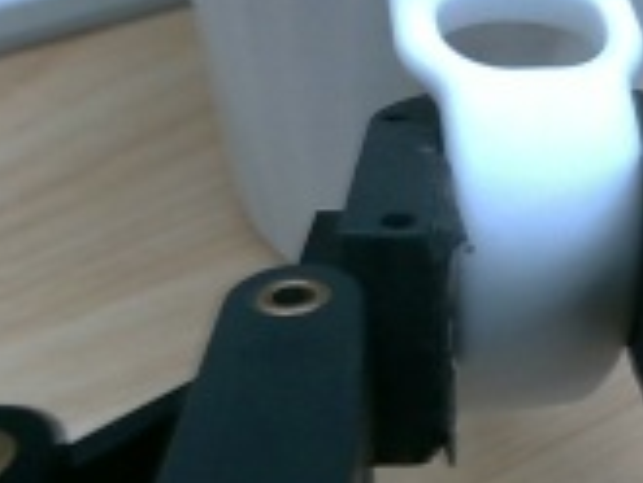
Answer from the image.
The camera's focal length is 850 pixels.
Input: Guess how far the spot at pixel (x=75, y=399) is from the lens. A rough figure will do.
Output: 0.16 m.
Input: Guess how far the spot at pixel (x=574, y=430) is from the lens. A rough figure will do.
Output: 0.15 m.
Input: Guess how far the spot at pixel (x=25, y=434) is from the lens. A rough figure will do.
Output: 0.07 m.
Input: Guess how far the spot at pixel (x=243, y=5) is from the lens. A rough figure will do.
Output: 0.12 m.
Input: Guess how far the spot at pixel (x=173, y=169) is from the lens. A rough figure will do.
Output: 0.19 m.
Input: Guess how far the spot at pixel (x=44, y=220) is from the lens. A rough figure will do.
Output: 0.19 m.
